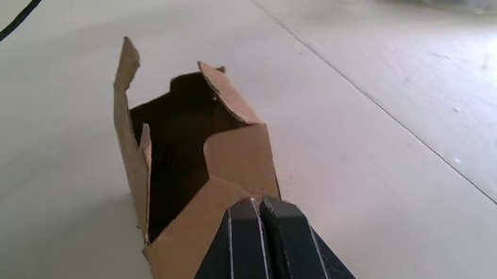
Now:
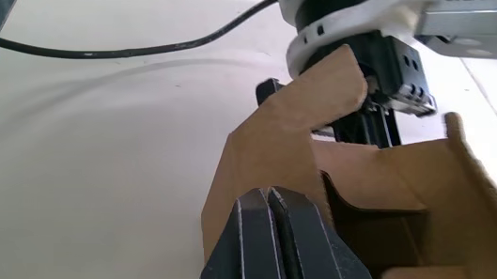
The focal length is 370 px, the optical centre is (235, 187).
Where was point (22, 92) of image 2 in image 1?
out of view
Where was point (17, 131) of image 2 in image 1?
out of view
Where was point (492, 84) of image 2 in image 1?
[323, 38]
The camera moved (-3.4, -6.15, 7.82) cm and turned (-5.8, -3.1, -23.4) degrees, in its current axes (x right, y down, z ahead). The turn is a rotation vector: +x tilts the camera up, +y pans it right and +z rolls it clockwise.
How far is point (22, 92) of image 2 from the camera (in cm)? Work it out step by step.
In image 1: out of view, so can't triangulate
Depth by eye ~ 20.0 cm
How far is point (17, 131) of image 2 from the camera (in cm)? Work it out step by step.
In image 1: out of view, so can't triangulate
Depth by eye ~ 18.6 cm
